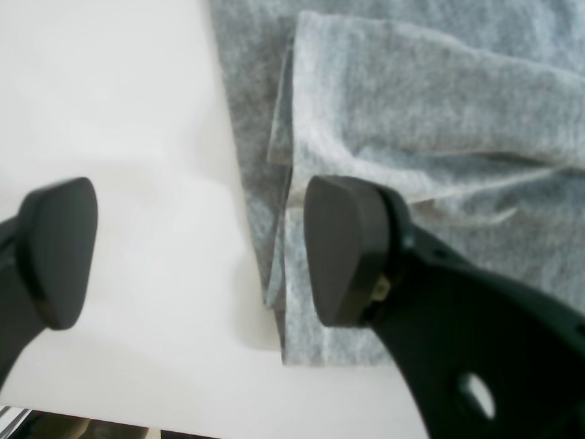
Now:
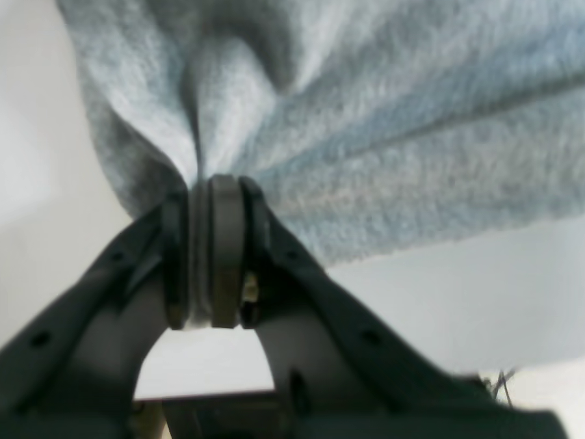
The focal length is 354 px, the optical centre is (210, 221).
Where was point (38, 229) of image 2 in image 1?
[186, 281]
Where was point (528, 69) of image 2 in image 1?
out of view
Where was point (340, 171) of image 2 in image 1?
hidden
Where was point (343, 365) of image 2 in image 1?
on the gripper
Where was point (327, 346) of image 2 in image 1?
on the gripper
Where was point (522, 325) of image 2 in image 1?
out of view
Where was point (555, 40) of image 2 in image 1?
out of view
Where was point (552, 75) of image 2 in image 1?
out of view
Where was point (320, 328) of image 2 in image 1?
on the gripper
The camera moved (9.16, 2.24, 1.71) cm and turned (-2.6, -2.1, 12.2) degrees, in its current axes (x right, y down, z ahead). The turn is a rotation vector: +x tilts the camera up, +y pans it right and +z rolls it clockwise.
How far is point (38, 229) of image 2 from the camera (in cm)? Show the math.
In image 1: (186, 281)
Lens distortion: small
Corrected for the turn = (186, 281) rotated by (2.6, 2.1, -12.2) degrees = (210, 267)
Parallax in x = 210 - 38 = 172 px
Pixels from centre = 210 - 210 = 0 px
Depth = (focal length · move right - pixels from centre · move ahead) / parallax = (354 · 9.16 - 0 · 1.71) / 172 = (3242.64 - 0) / 172 = 3242.64 / 172 = 18.9 cm
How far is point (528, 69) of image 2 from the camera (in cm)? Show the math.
In image 1: out of view, so can't triangulate
Depth by eye ≈ 11.1 cm
